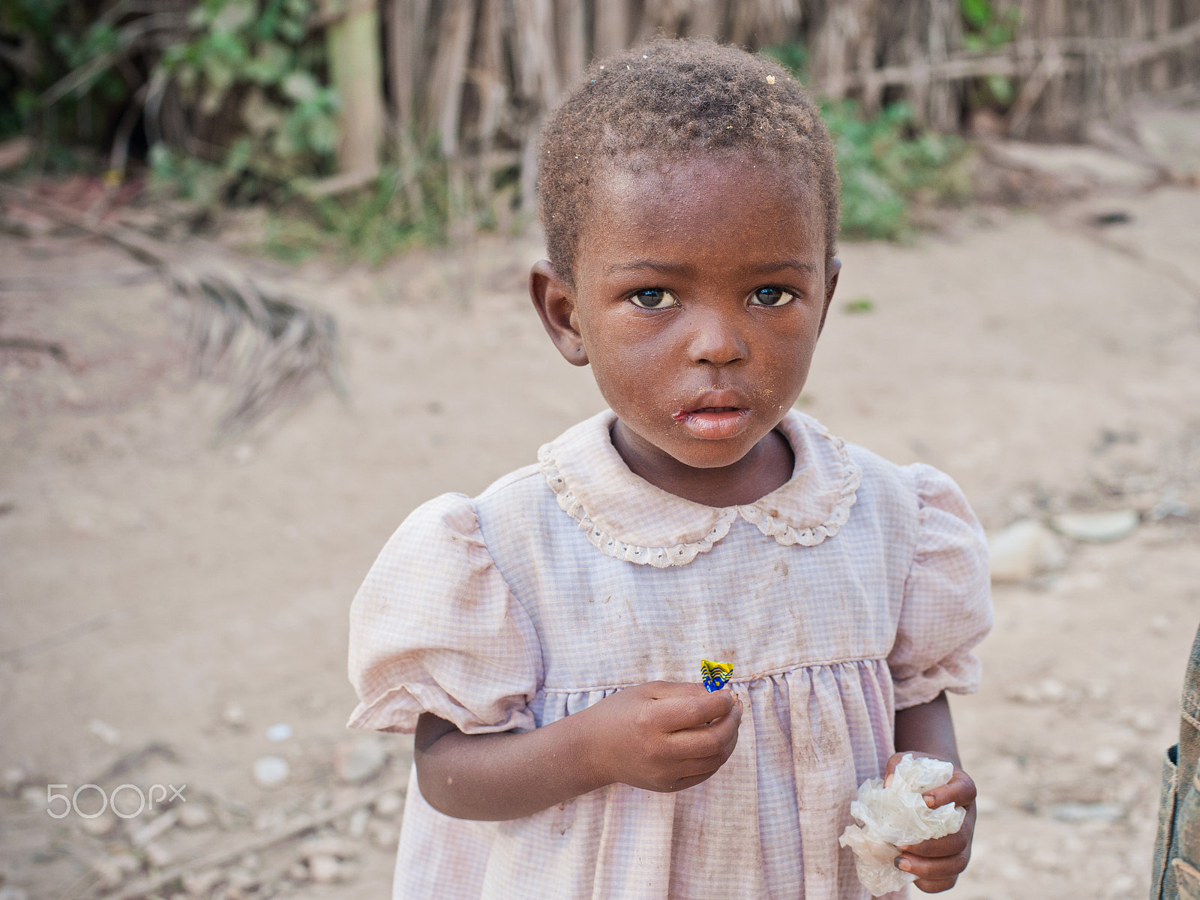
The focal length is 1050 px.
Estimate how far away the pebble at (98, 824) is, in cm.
232.8
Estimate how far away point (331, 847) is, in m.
2.297
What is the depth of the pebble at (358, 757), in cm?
254.9
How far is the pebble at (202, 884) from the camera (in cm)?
218.9
